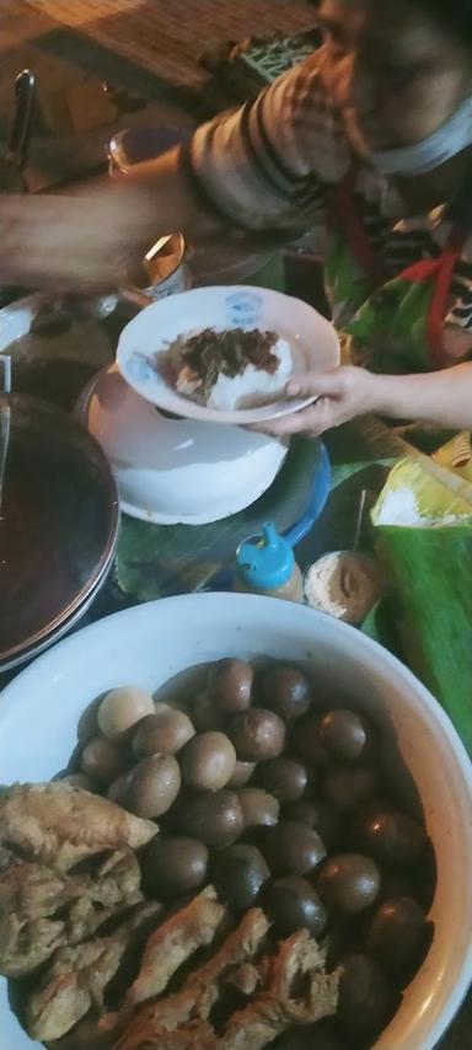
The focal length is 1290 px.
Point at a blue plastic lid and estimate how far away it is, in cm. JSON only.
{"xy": [266, 561], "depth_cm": 113.6}
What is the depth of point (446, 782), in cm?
103.1
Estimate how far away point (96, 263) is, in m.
1.322
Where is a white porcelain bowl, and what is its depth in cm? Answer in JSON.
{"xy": [223, 316], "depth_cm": 120.6}
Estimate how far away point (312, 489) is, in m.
1.260
